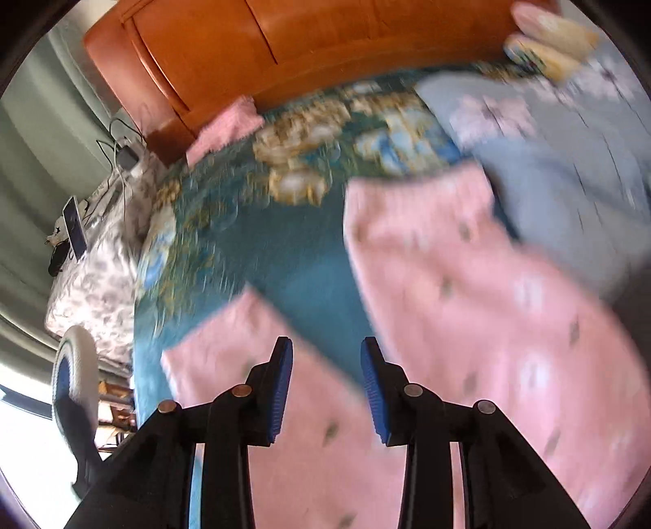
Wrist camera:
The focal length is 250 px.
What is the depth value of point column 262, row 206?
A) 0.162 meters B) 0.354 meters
B)
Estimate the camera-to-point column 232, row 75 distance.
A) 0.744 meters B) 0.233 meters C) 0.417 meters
C)
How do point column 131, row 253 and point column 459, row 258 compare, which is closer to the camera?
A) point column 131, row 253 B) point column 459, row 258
B)
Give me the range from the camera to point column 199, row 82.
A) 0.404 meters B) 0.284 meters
A)
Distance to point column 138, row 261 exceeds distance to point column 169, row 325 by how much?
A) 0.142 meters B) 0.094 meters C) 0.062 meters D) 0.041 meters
B)
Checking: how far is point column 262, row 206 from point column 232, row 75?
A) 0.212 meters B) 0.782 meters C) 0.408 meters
C)
